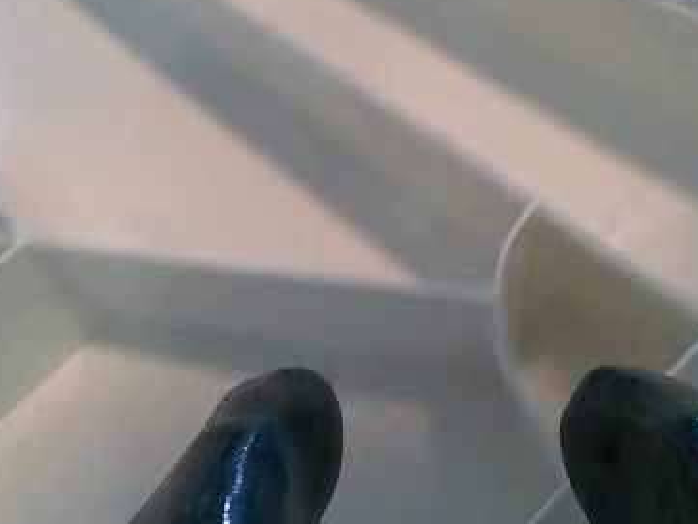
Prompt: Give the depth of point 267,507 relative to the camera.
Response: From where the picture was taken, point 267,507 is about 2.7 in away.

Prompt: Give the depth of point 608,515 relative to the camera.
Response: From where the picture was taken, point 608,515 is about 3.4 in away.

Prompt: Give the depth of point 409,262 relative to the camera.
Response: From where the picture was taken, point 409,262 is about 6.1 in away.

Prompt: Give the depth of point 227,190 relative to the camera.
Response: From where the picture was taken, point 227,190 is about 6.9 in away.

